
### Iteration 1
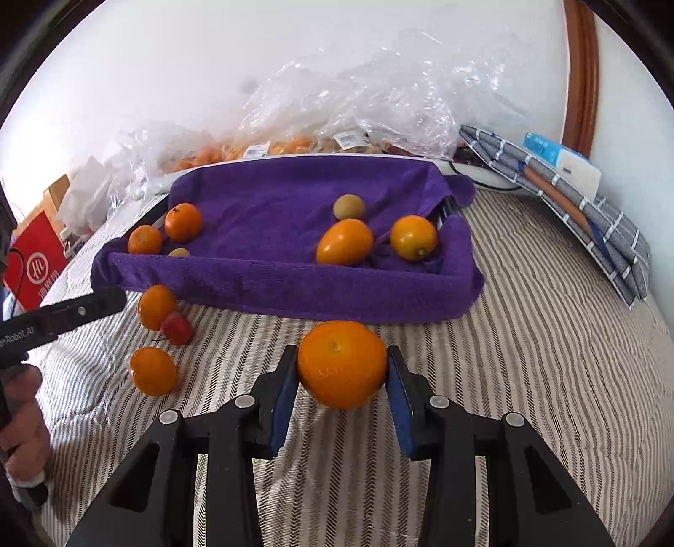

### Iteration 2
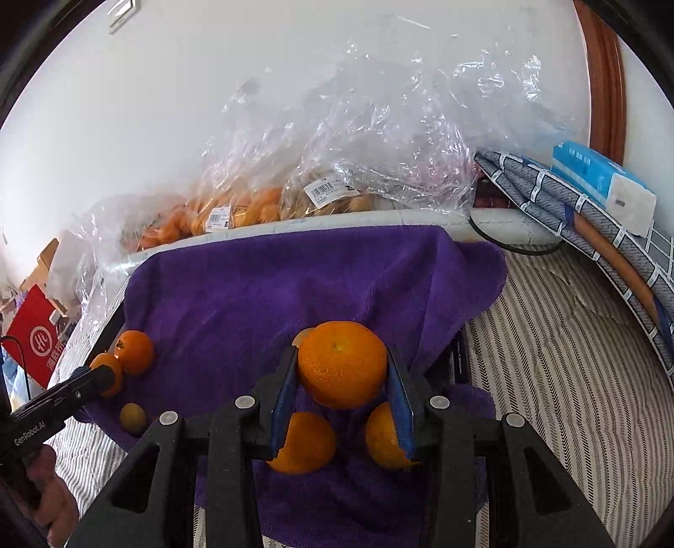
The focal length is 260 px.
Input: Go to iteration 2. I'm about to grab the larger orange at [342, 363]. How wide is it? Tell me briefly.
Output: The larger orange at [342, 363] is approximately 3.7 centimeters in width.
